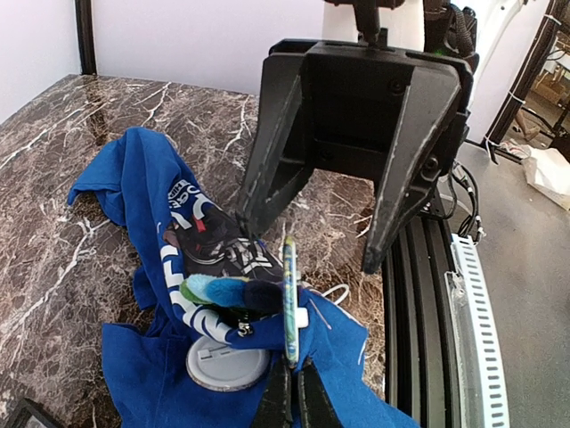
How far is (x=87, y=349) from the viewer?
21.5cm

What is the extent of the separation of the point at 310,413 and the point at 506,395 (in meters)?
0.328

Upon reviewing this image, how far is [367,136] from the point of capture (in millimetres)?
143

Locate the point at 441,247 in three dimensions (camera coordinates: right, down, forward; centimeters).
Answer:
(21.5, 4.7, 36.9)

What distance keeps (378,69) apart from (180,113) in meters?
0.447

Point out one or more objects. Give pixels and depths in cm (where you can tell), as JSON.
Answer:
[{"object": "crumpled blue garment", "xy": [143, 191]}, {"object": "brooch", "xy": [289, 299], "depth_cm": 8.9}]

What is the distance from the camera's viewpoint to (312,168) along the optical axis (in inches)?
6.23

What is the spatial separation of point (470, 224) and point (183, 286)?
43.3 centimetres

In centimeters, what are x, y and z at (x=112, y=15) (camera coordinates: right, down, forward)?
(-38.7, -45.4, 53.1)

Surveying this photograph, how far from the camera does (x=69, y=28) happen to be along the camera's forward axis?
51.0cm

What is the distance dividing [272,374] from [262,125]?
84 millimetres

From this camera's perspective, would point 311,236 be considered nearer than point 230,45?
Yes

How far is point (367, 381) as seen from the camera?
24.1 cm

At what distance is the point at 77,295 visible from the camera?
0.246 metres

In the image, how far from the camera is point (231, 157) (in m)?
0.424

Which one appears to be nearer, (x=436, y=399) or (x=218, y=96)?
(x=436, y=399)

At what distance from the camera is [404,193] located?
88 mm

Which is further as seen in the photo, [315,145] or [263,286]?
[315,145]
